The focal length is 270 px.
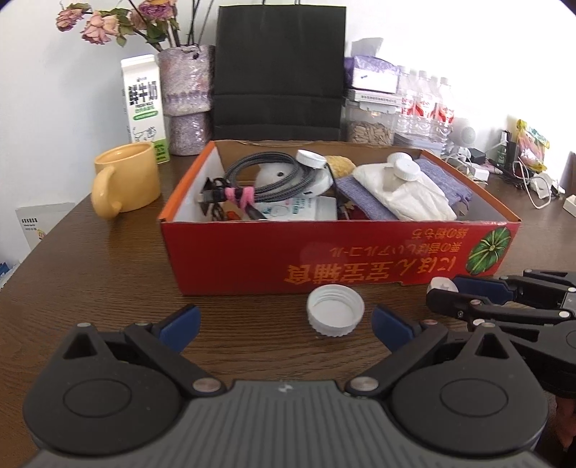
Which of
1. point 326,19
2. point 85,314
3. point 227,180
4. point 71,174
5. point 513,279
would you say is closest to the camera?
point 513,279

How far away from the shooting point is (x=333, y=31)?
15.42 inches

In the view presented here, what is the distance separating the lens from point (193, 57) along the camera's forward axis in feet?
1.348

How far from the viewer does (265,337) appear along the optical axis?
0.181 m

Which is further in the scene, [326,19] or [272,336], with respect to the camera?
[326,19]

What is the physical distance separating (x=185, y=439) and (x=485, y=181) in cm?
72.3

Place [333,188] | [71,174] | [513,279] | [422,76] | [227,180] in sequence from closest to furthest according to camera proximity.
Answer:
[513,279], [227,180], [333,188], [422,76], [71,174]

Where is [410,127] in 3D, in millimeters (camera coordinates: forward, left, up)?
(559, -301, 273)

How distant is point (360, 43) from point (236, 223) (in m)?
0.540

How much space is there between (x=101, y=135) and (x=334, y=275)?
75.0 cm

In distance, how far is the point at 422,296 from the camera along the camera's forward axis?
0.213m

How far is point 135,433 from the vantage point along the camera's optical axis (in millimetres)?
37

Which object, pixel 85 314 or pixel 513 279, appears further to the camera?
pixel 85 314

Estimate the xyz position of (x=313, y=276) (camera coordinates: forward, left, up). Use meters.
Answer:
(0.203, -0.021, -0.028)

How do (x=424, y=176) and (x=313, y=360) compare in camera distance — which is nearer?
(x=313, y=360)

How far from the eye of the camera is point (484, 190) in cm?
25.0

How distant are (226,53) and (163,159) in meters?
0.251

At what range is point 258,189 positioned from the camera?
0.234m

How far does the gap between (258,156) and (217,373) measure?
22.2 centimetres

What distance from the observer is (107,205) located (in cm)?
27.3

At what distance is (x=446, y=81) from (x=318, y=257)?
0.640 m

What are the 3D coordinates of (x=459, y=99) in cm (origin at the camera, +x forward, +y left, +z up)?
(55.1, -47.4, 38.6)

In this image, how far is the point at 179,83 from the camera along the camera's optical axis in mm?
434
